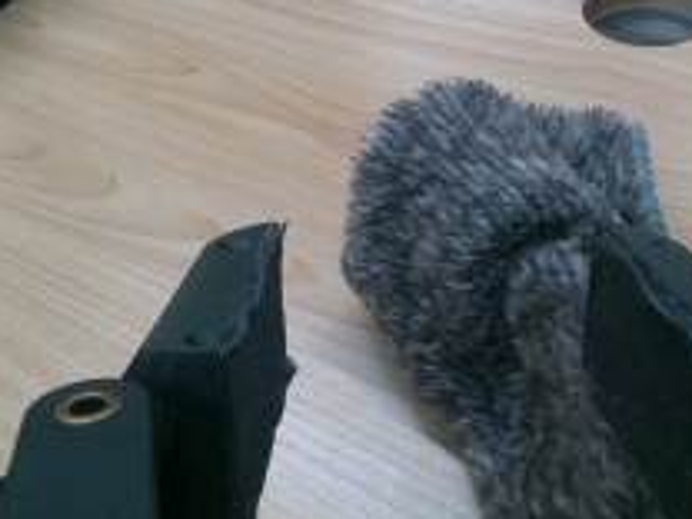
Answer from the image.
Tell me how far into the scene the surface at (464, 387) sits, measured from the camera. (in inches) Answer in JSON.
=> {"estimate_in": 6.8}
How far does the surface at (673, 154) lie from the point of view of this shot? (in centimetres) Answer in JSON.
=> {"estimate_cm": 22.1}
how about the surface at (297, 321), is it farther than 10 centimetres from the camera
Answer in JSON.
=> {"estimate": true}
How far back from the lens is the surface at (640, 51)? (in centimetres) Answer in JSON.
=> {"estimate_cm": 25.3}
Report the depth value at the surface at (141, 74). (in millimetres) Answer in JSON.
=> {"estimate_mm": 300}
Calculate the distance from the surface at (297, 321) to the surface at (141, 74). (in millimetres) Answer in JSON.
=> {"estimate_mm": 148}
